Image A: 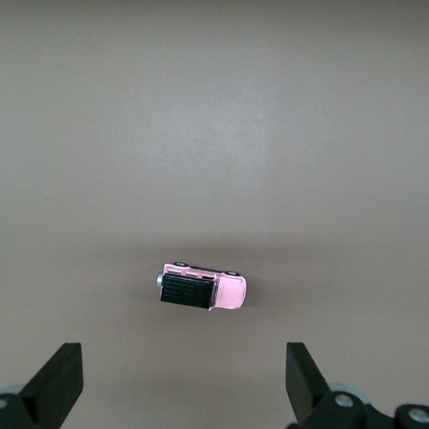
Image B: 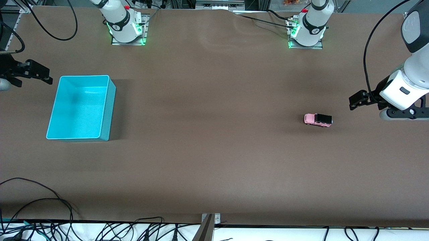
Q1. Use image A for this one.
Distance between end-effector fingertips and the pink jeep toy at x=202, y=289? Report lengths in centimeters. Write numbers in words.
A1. thirty-two centimetres

